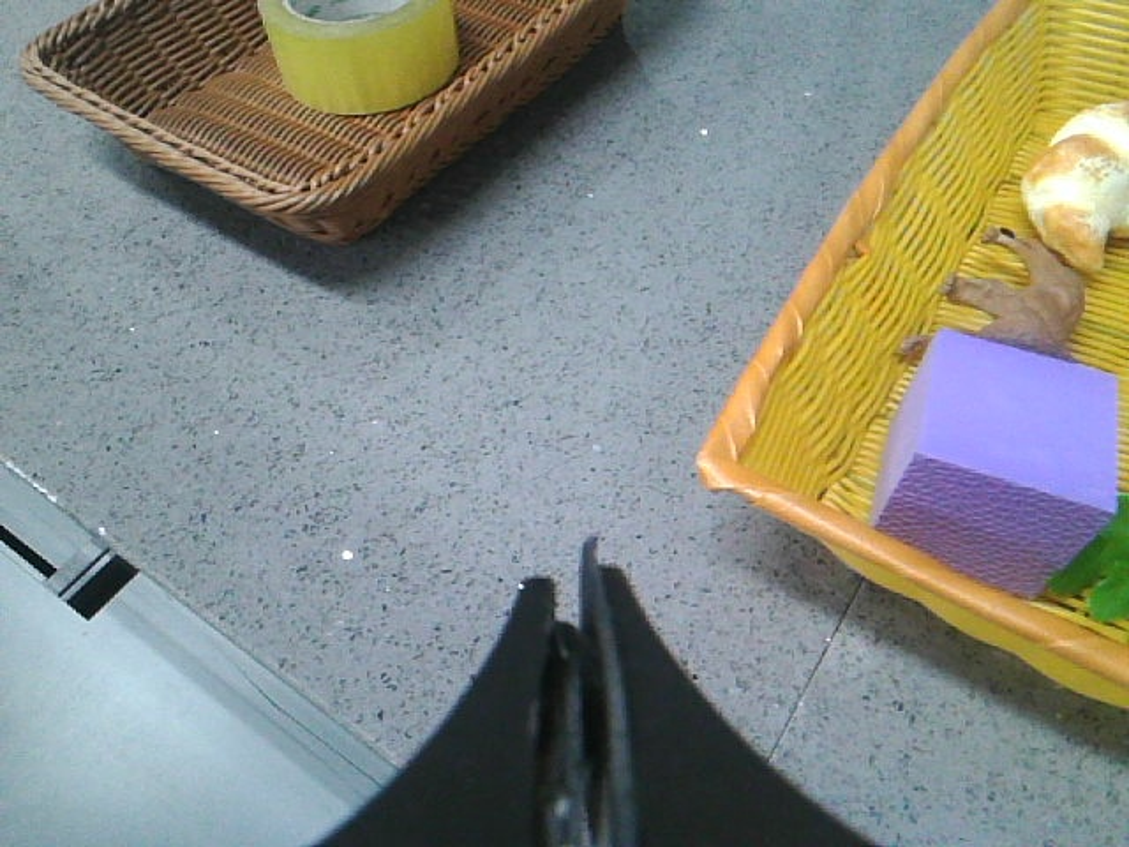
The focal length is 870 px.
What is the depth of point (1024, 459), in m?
0.274
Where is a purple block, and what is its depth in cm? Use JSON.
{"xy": [999, 459], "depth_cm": 27.5}
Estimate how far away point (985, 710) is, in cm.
30.1
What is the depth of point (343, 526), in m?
0.361
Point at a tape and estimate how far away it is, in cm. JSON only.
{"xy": [357, 44], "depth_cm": 47.7}
